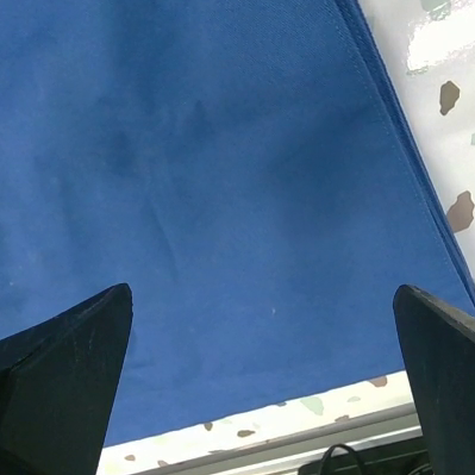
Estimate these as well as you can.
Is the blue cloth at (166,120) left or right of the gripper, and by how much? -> 3.9 centimetres left to line up with the blue cloth.
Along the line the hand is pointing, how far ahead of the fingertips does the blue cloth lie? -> 7.3 centimetres more.
